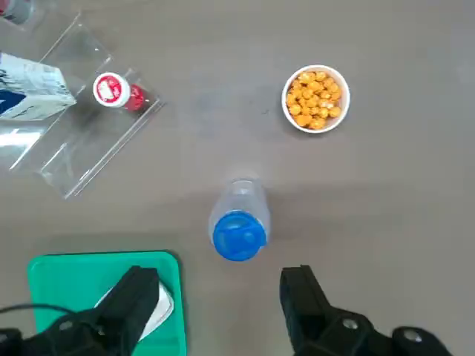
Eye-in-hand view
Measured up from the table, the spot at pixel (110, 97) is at 4.5 inches.
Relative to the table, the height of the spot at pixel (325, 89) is 2.2 inches.
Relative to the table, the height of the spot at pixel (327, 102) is 2.2 inches.
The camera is 23.2 inches above the table.
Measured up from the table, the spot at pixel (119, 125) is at 0.0 inches.
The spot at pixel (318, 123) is 2.3 inches above the table.
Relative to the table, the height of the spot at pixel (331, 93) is 2.2 inches.
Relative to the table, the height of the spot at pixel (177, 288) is 0.9 inches.
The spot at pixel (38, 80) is 6.1 inches above the table.
